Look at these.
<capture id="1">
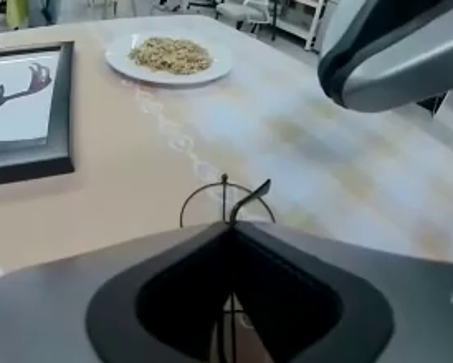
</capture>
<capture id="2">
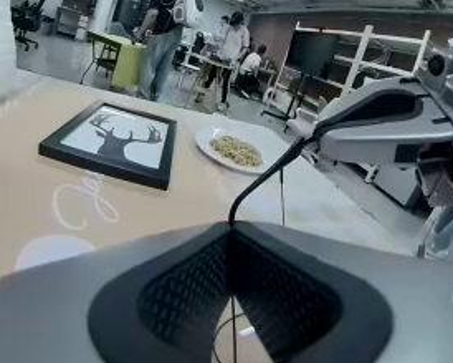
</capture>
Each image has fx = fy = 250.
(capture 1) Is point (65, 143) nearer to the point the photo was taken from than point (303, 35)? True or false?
true
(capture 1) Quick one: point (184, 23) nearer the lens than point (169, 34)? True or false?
false
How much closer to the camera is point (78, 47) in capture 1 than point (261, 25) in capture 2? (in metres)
4.027
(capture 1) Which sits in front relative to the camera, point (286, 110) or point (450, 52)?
point (450, 52)
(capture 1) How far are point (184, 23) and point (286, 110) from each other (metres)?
0.280
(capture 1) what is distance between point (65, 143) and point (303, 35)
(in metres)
3.280
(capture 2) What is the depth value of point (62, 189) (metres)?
0.225
